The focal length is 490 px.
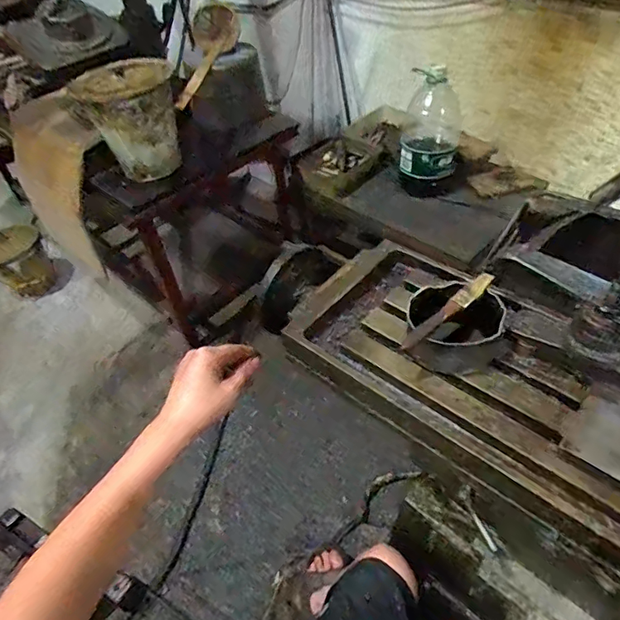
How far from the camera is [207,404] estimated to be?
1.529ft

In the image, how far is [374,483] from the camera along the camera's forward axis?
53.51 inches

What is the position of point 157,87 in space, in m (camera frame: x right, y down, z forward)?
(-0.384, -0.561, 1.225)

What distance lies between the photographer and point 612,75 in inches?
55.27

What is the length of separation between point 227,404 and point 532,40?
1.503 metres

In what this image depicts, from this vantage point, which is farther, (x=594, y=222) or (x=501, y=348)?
(x=594, y=222)

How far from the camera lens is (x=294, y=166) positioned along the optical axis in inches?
69.54

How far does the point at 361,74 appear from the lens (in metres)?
1.967

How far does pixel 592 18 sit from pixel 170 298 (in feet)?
5.118

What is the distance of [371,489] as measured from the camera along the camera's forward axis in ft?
4.445

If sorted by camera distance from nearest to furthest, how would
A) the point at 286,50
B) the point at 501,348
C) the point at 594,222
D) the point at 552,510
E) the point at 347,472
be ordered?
1. the point at 552,510
2. the point at 501,348
3. the point at 594,222
4. the point at 347,472
5. the point at 286,50

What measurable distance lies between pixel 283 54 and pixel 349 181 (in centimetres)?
72.9

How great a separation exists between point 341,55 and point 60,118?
109.9 cm

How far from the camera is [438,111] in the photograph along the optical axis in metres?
1.385

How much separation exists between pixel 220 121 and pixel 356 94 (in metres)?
0.843

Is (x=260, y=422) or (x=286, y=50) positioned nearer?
(x=260, y=422)

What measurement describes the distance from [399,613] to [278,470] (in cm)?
84.7

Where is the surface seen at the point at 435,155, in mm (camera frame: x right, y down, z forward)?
(378, -466, 1464)

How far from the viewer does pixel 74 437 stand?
1584 millimetres

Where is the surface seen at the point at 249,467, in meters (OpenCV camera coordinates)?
(-0.181, 0.468, 1.439)

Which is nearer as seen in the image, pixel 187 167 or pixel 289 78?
pixel 187 167

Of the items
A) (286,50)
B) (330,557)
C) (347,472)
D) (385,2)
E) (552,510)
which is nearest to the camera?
(552,510)

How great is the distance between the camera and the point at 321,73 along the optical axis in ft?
6.635
